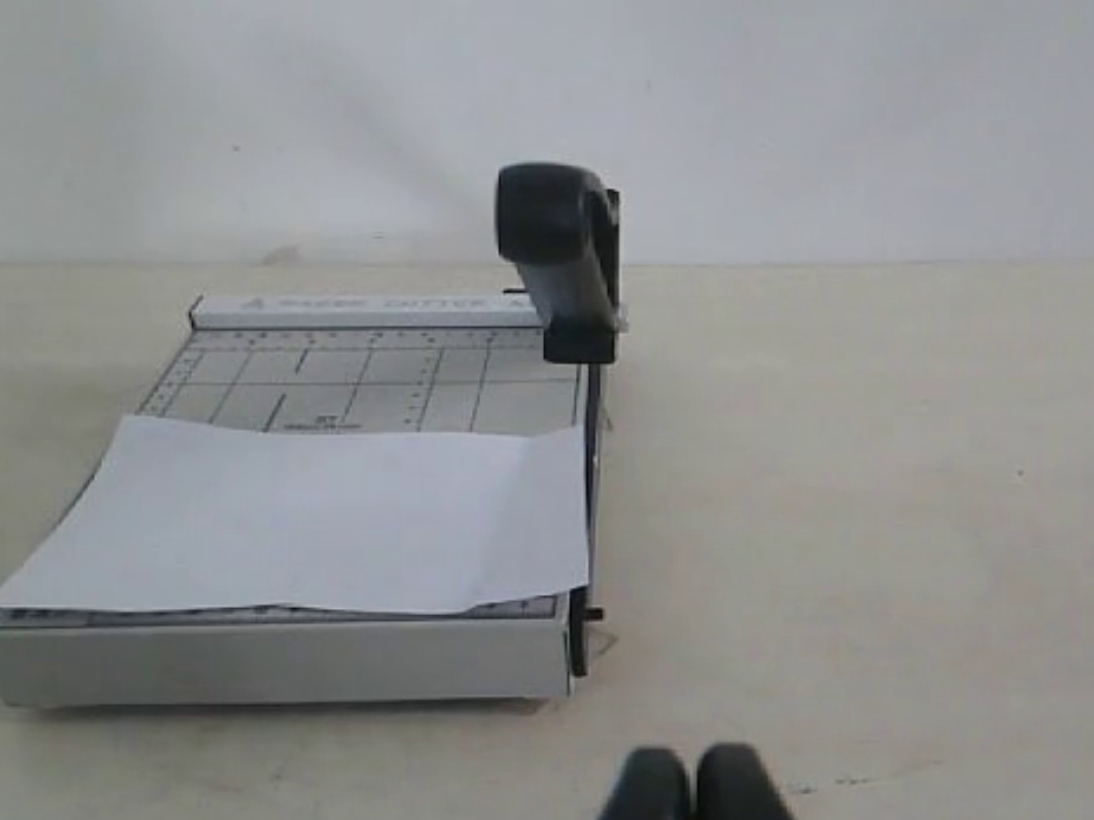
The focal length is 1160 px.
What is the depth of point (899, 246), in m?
0.67
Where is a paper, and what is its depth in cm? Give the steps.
Location: (197, 518)
Opposite edges: (68, 513), (585, 517)
Size in pixels = √((585 − 68)² + (517 − 513)²) = 517 px
Physical size ≈ 17.8 cm
Distance from the camera = focal length × physical size / size in pixels = 1160 × 17.8 / 517 = 39.9 cm
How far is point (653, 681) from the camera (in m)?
0.39
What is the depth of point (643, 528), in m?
0.47
